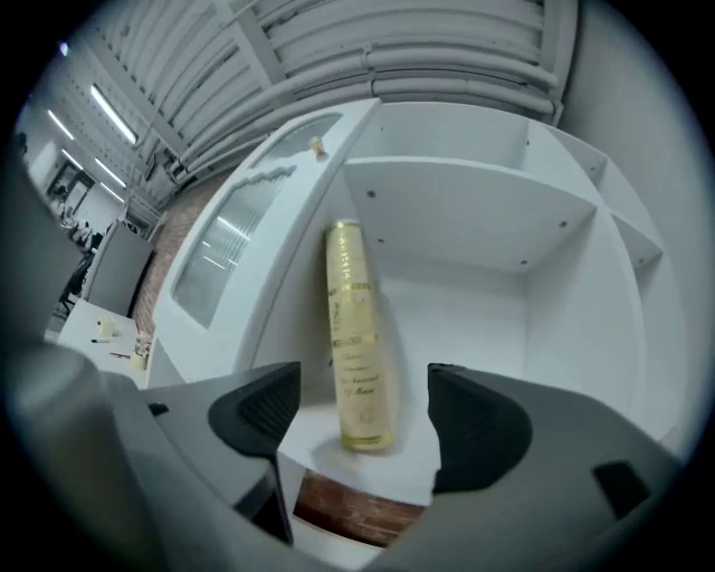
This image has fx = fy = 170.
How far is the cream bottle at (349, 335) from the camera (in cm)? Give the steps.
Actual size ≈ 4.3 cm
Endpoints: (330, 338), (378, 332)
Apparent size = √((378 - 330)² + (338 - 332)²) = 48 px
Depth = focal length × actual size / apparent size = 170 × 4.3 / 48 = 15.2 cm
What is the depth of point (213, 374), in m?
0.114
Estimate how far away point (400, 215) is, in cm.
27.6
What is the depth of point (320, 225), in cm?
19.1
